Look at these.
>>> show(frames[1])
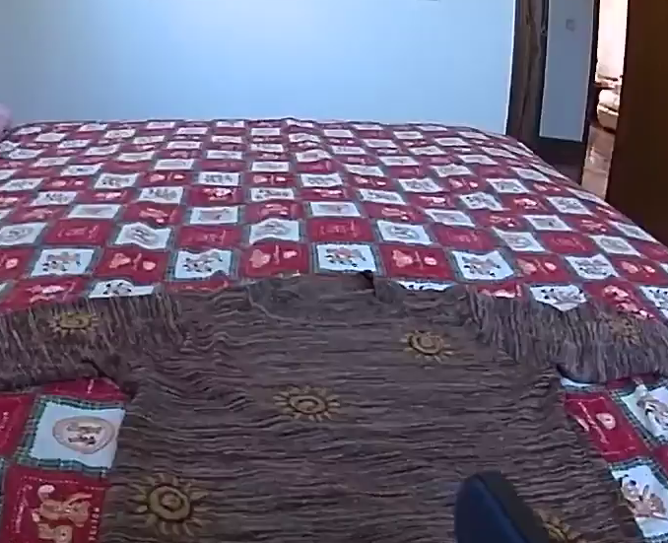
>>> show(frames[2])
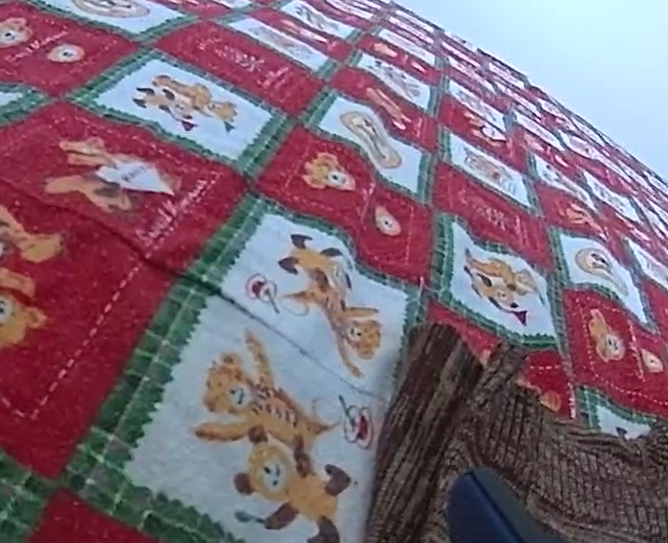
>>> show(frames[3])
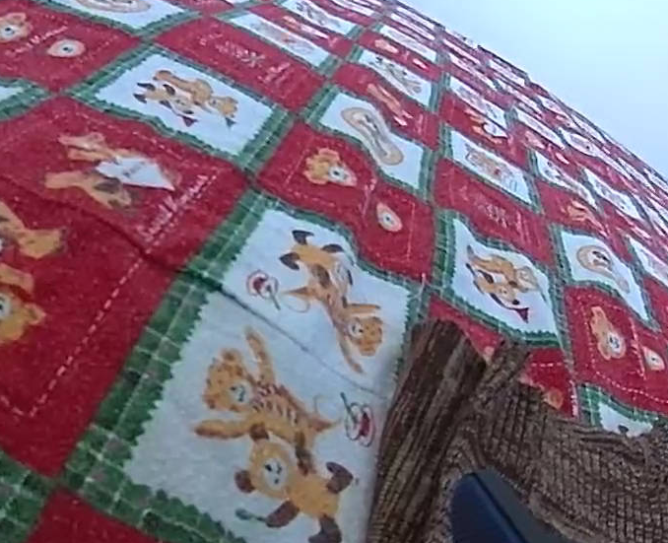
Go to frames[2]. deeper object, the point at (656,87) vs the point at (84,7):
The point at (656,87)
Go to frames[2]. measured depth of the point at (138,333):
15.9 cm
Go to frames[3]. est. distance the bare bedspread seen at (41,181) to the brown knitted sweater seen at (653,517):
25.9 cm
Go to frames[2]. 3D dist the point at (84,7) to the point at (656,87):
219.4 cm
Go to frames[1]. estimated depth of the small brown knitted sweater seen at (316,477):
42.6 cm
